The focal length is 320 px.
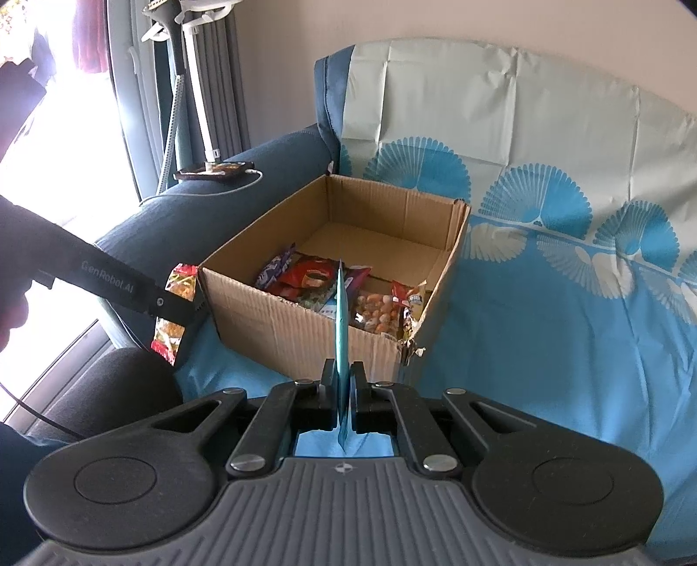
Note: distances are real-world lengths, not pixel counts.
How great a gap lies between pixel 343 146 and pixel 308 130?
0.427 ft

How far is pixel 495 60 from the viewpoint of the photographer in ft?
1.773

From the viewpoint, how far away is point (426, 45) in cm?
59.1

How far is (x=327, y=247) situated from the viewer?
0.594 meters

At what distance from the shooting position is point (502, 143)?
2.038 ft

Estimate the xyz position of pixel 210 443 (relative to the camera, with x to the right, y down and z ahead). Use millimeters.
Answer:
(-30, 34, 63)

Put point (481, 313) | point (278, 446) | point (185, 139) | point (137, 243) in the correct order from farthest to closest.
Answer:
point (185, 139) > point (481, 313) > point (137, 243) > point (278, 446)

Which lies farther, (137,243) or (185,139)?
(185,139)

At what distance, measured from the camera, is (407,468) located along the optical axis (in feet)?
0.184

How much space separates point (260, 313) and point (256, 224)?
0.168 m

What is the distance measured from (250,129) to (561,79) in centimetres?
105.4

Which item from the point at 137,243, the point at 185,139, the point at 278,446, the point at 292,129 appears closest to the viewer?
the point at 278,446

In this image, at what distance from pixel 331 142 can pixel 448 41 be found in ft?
1.322

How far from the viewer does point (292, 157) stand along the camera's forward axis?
0.684 meters

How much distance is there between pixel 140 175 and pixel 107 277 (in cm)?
118.9

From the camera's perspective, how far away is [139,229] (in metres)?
0.419

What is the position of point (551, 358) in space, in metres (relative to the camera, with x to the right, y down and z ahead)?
(0.309, 0.099, 0.412)

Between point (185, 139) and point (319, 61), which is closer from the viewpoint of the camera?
point (319, 61)

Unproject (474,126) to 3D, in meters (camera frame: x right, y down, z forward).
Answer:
(0.293, -0.376, 0.632)

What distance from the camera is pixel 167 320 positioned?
0.635 feet

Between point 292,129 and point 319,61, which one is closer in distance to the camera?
point 319,61

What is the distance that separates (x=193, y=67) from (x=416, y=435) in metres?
1.019

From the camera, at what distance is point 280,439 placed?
2.59 inches
